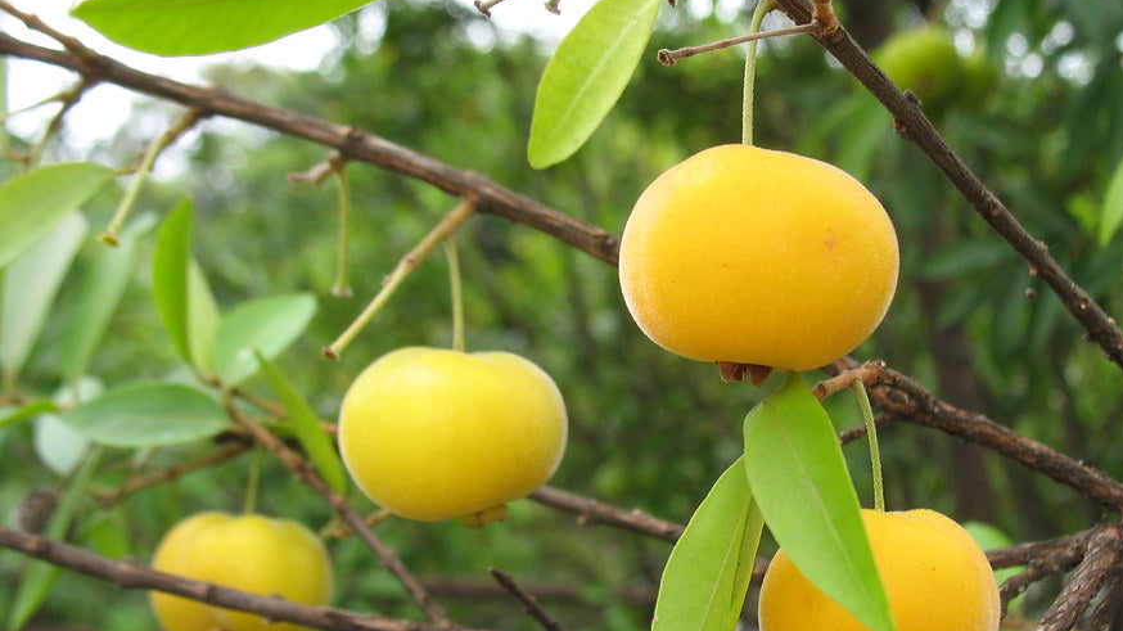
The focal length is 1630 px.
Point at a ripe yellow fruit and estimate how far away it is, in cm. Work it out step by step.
Location: (758, 261)
Edge pixels: (621, 253), (897, 269)
Size in the image = sqrt((897 - 621)^2 + (269 - 253)^2) = 276 px
Real size ≈ 2.9 cm
Depth = focal length * real size / size in the image = 1630 * 2.9 / 276 = 17.1 cm
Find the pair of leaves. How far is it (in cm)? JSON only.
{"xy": [730, 542], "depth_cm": 17.3}
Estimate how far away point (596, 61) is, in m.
0.183
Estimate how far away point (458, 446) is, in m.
0.220
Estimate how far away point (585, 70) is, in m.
0.185
